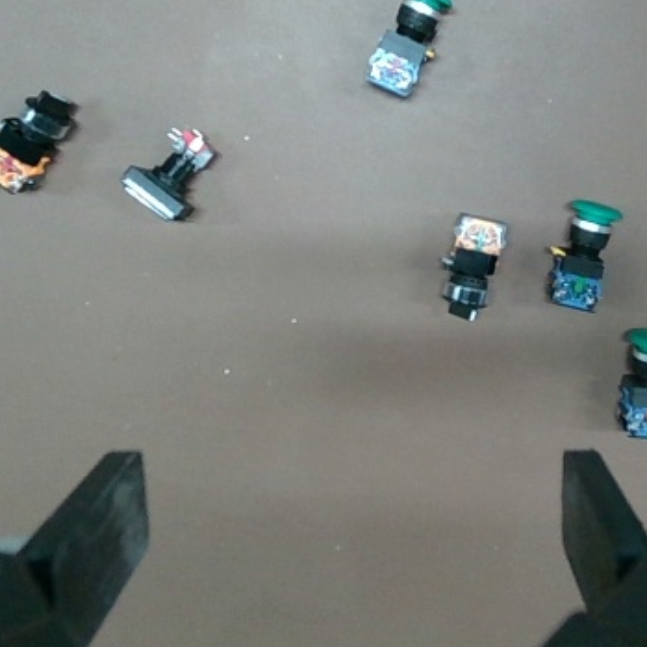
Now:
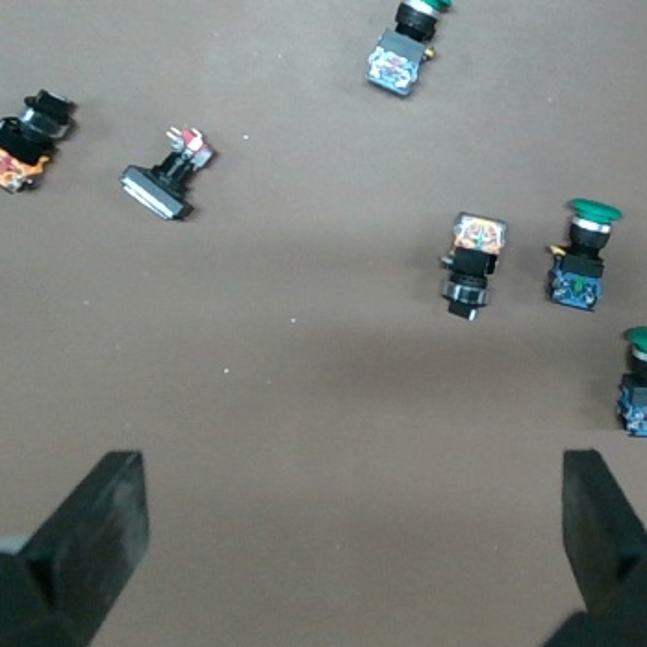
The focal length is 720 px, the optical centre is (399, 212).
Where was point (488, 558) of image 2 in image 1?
[488, 559]
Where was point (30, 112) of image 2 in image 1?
[31, 112]
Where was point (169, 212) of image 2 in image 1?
[170, 212]
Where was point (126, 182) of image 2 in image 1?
[127, 183]
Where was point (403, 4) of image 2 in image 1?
[404, 5]
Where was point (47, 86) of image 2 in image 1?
[48, 87]
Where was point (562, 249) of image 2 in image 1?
[562, 250]
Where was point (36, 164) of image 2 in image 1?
[37, 164]
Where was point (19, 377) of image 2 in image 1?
[20, 377]
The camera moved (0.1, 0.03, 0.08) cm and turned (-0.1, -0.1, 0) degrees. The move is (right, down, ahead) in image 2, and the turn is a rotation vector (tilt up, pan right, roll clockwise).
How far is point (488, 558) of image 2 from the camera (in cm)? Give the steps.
Same point in image 1: (488, 559)
Lens distortion: small
With the camera's turn undone = (488, 559) rotated by (0.1, 0.1, 0) degrees = (489, 558)
Shift in x = 489 - 488 = 1 px, too small to triangulate
Depth ≈ 57.8 cm
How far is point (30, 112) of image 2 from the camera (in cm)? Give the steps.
Same point in image 1: (31, 112)
Lens distortion: small
With the camera's turn undone = (31, 112) rotated by (0.1, 0.1, 0) degrees = (32, 111)
Shift in x = 32 - 30 = 2 px, too small to triangulate
Depth ≈ 51.2 cm
